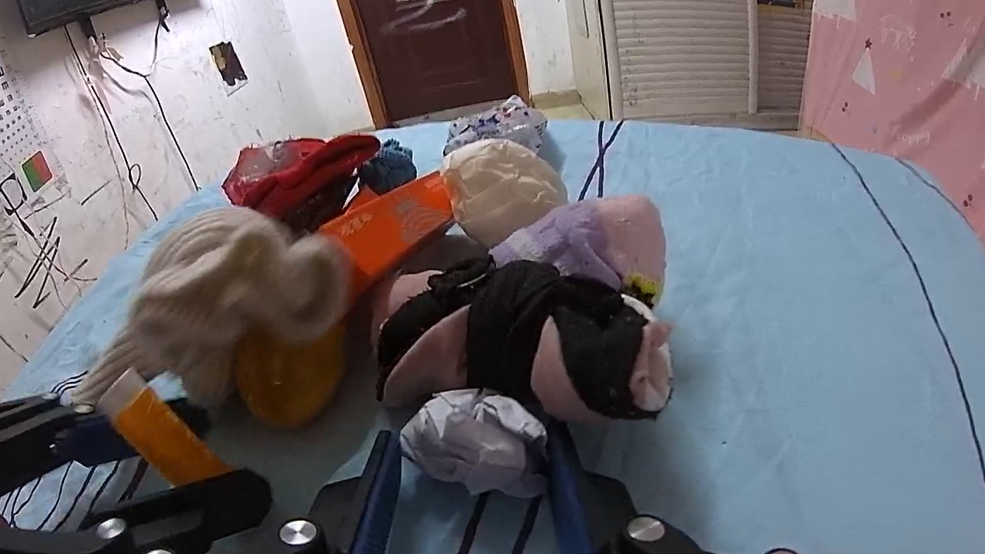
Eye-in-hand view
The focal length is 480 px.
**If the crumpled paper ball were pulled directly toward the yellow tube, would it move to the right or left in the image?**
left

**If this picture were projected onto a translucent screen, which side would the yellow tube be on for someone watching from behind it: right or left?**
right

